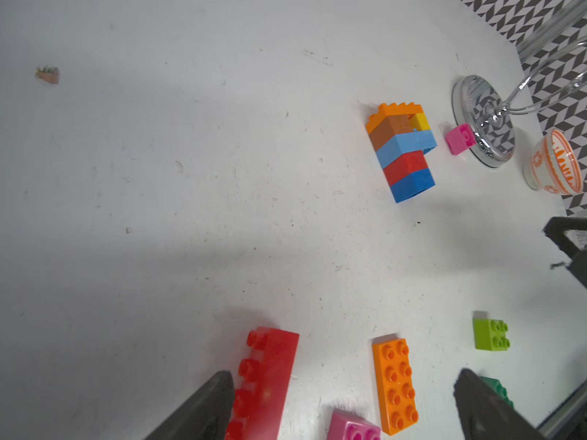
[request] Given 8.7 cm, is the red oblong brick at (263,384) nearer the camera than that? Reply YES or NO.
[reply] NO
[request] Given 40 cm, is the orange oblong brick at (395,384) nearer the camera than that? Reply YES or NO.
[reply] YES
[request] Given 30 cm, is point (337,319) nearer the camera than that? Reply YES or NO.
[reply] YES
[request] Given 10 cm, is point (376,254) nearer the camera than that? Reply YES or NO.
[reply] NO
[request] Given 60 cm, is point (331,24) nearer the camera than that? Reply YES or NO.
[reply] YES
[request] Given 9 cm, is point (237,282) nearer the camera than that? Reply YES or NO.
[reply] NO
